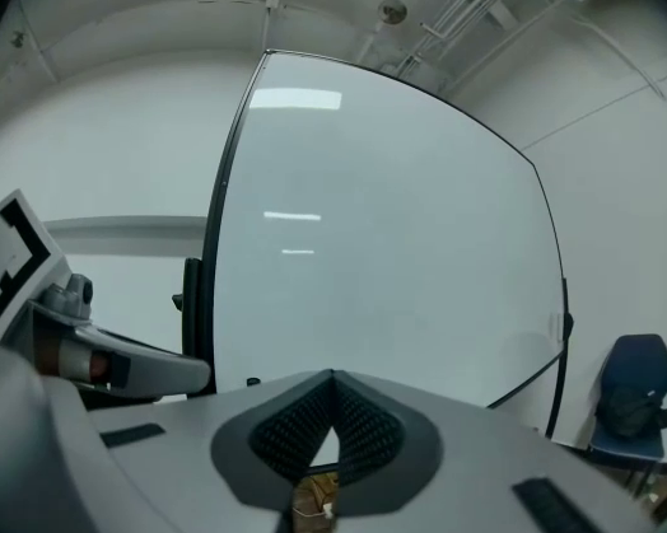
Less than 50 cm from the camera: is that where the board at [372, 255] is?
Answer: Yes
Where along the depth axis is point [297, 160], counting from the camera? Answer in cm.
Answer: It's 28.9 cm away.
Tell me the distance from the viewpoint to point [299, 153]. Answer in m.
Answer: Its depth is about 0.293 m.
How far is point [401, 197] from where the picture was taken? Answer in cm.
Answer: That's 32.9 cm.
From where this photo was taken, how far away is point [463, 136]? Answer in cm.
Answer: 44.6 cm from the camera.
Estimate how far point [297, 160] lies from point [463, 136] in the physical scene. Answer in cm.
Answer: Just about 51.9 cm.
